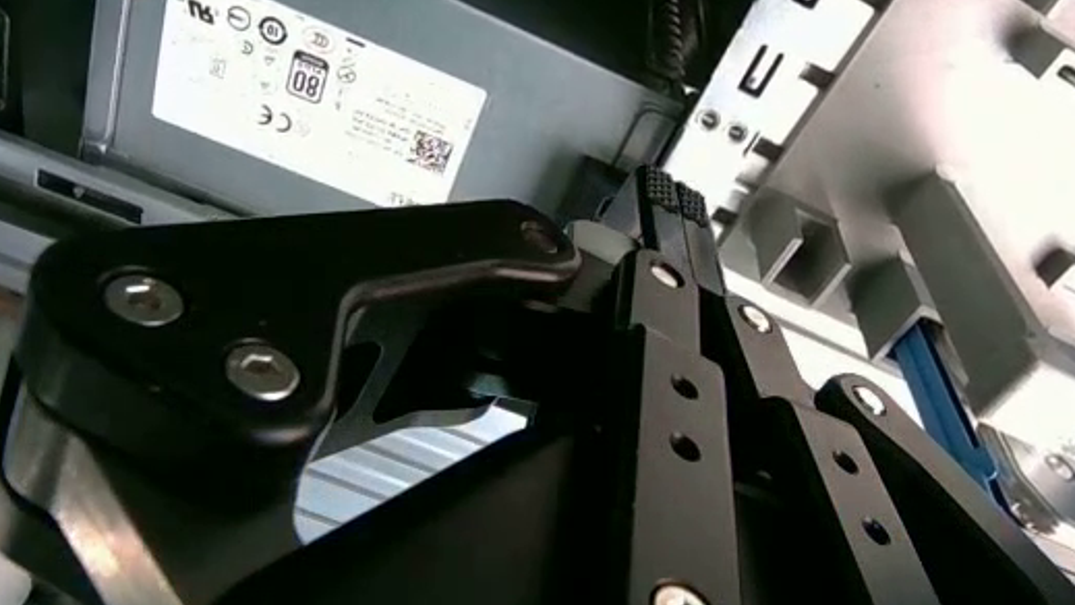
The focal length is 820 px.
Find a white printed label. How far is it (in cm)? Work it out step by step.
Position in the image: (278, 83)
Edge pixels: (162, 37), (460, 161)
Span in the image = √((460 - 162)² + (161 - 37)²) = 323 px
Actual span ≈ 7.7 cm
Distance = focal length × actual span / span in the image = 820 × 7.7 / 323 = 19.5 cm
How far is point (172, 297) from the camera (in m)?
0.075
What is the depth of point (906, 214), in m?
0.379
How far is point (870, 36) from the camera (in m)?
0.342
